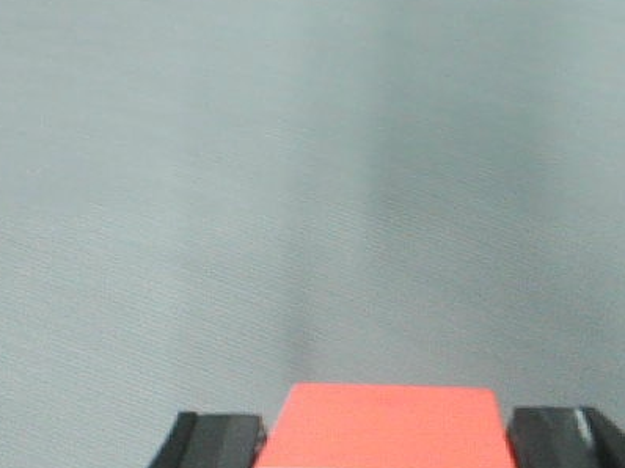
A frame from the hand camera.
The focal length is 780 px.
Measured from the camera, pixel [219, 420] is 112 millimetres away.
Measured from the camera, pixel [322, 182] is 270 millimetres away.
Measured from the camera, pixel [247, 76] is 279 millimetres away.
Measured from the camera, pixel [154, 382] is 263 millimetres away.
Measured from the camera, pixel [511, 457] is 101 millimetres away.
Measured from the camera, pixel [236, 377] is 262 millimetres away.
